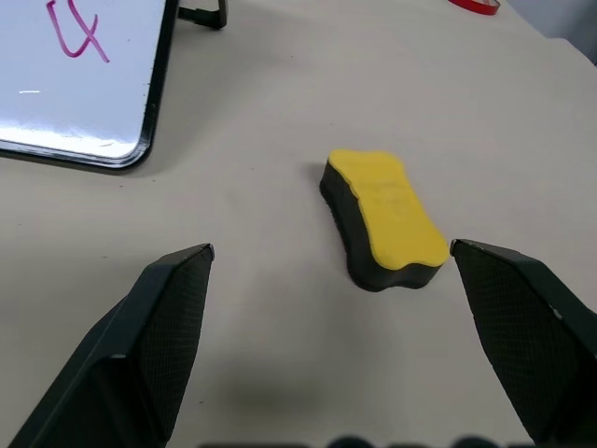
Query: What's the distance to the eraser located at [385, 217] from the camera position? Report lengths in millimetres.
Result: 148 millimetres.
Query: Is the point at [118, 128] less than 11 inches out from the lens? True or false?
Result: True.
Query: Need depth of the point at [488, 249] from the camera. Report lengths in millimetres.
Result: 86 millimetres.
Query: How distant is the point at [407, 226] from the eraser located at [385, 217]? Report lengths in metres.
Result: 0.01 metres.
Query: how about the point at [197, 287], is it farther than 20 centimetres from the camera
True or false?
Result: False.
